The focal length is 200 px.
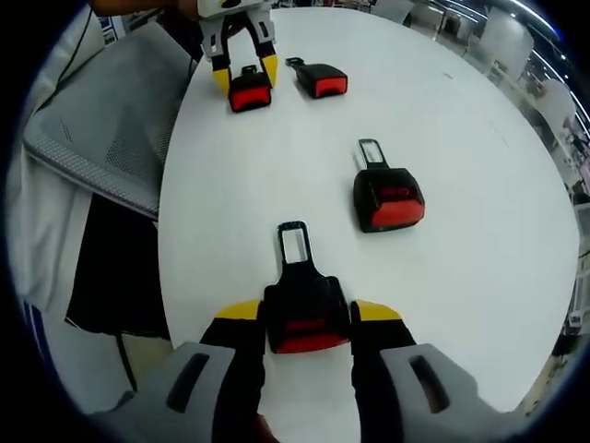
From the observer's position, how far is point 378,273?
0.14 m

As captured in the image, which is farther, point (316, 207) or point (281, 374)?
point (316, 207)

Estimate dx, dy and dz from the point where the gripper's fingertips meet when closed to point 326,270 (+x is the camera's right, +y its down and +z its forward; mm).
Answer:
(16, -26, 16)

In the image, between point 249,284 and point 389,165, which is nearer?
point 249,284

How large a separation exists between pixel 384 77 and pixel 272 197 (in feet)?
1.17

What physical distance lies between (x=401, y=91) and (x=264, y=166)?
0.975 feet

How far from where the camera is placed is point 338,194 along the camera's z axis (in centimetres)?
16.8

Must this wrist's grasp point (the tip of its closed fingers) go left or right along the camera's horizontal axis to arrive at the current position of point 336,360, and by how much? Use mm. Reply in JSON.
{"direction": "right", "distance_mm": 22}

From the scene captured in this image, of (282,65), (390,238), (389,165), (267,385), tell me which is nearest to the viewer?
(267,385)

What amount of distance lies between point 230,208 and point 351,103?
0.699 feet

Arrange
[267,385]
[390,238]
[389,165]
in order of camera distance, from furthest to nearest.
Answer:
1. [389,165]
2. [390,238]
3. [267,385]

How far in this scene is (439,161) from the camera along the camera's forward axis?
0.19 m

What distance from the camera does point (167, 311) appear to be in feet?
0.41

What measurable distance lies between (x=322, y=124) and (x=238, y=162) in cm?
10.6

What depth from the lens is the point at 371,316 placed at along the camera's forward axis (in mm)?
87

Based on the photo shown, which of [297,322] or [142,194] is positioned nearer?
[297,322]

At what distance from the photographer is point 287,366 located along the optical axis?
112mm

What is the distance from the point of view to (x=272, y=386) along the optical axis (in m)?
0.10

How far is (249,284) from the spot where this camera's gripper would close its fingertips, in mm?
46

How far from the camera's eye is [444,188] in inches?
6.84

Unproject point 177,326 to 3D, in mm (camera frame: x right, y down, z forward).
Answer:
(-100, 84, 120)

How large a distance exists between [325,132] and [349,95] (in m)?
0.11

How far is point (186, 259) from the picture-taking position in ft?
0.47

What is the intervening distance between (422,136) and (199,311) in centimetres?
31.7

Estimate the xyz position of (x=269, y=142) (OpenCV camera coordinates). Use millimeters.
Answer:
(-33, -85, 195)

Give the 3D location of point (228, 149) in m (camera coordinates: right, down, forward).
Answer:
(-0.078, -0.080, 0.193)

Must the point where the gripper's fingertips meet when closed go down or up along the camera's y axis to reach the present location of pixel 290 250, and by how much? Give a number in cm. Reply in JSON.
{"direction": "up", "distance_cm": 4.1}
